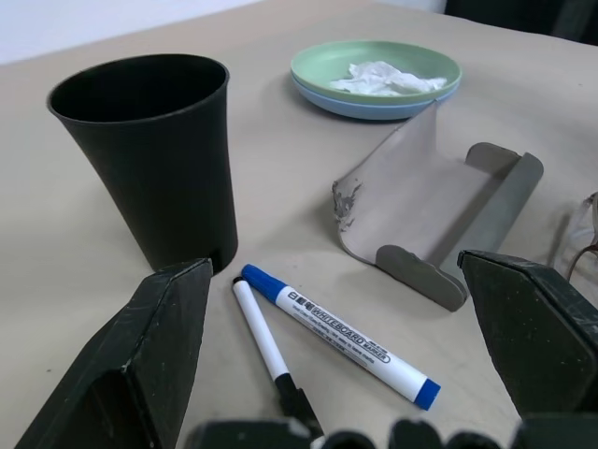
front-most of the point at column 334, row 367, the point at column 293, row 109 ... point at column 334, row 367
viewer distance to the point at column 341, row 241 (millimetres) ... 230
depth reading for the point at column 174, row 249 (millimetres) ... 192
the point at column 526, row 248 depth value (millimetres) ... 229
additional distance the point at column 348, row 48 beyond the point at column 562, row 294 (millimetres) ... 376
